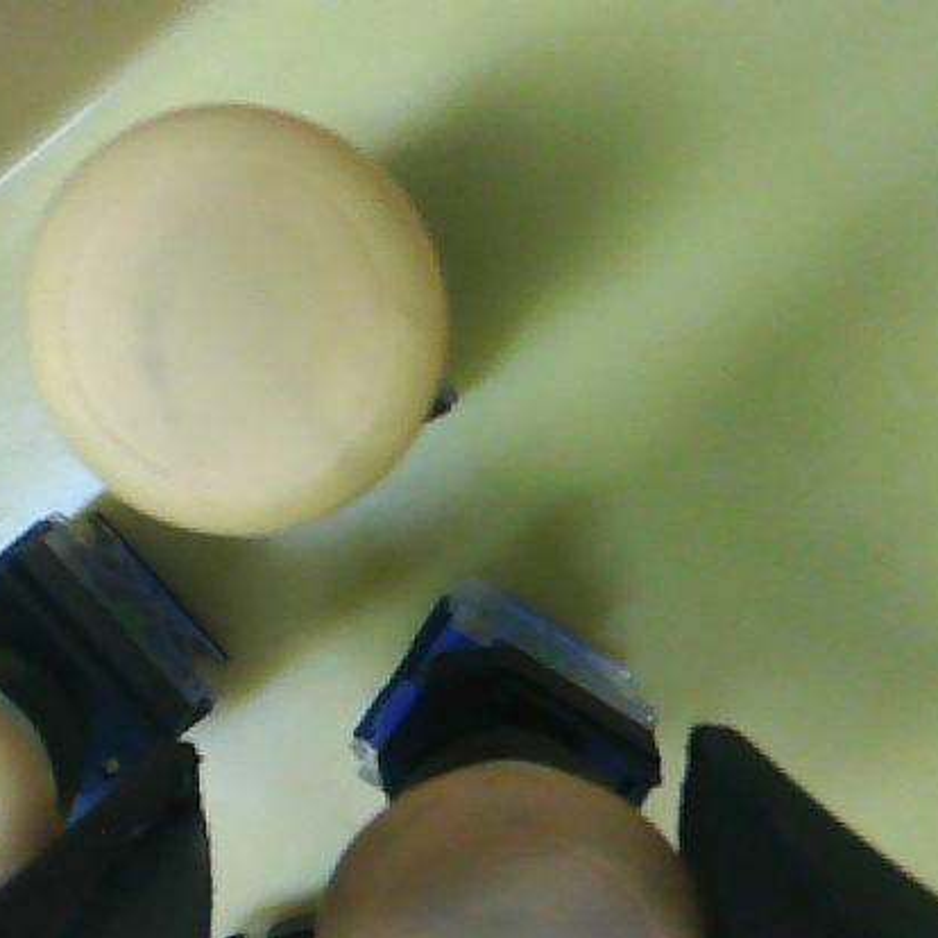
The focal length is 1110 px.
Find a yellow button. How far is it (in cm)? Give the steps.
Pixel: (236, 295)
Edge pixels: (236, 107), (236, 533)
Apparent span = 533 - 107 = 426 px
True span ≈ 3.8 cm
Distance from the camera = focal length · true span / apparent span = 1110 · 3.8 / 426 = 9.9 cm
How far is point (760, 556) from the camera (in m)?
0.180
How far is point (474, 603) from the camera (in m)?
0.167
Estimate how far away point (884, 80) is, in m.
0.169
